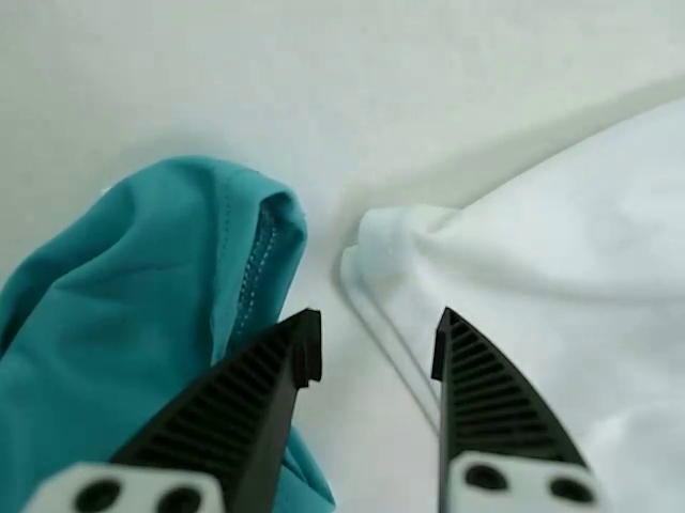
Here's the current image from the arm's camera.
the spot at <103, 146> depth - 5.5 inches
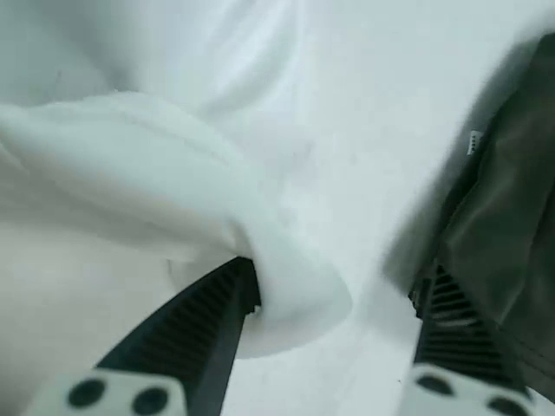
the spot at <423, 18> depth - 7.3 inches
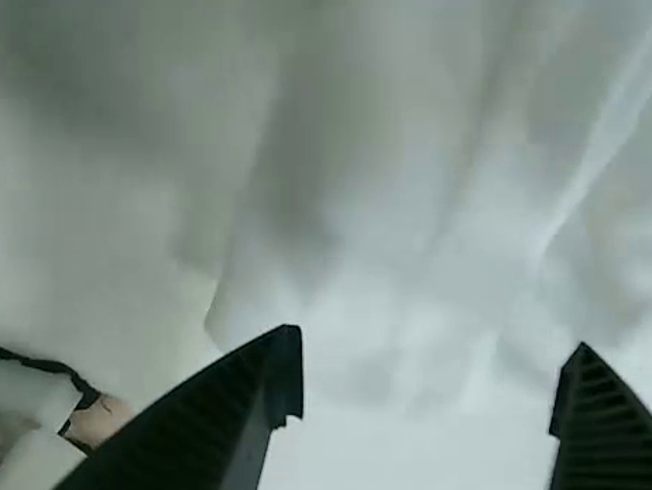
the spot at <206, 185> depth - 5.8 inches
